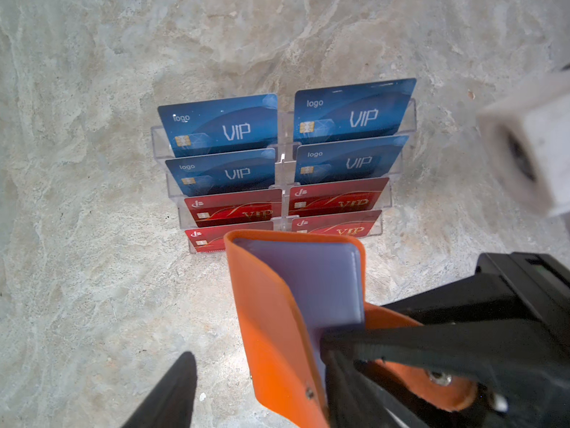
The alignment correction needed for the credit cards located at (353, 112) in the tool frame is 7.3 centimetres right and 7.6 centimetres up.
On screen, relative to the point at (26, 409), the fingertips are higher.
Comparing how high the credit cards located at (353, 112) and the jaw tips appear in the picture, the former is higher.
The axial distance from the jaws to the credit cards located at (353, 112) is 13.6 centimetres.
